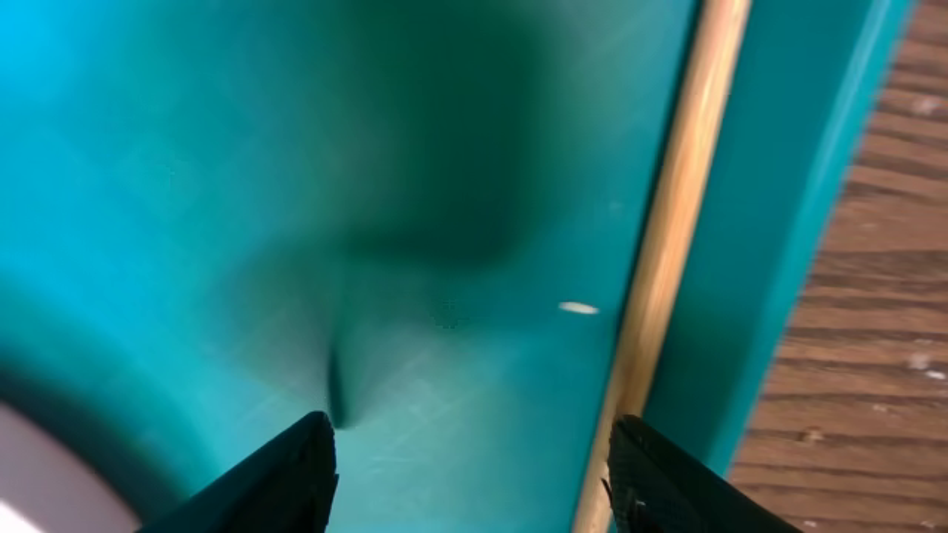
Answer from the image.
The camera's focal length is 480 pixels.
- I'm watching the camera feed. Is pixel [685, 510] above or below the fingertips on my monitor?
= Below
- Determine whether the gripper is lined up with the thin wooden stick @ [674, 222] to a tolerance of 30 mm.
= No
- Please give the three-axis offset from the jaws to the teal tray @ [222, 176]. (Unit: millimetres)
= 43 to the left, then 50 up, then 11 forward
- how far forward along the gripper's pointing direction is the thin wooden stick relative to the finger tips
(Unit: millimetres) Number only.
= 8
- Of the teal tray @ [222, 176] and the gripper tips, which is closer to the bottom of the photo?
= The gripper tips
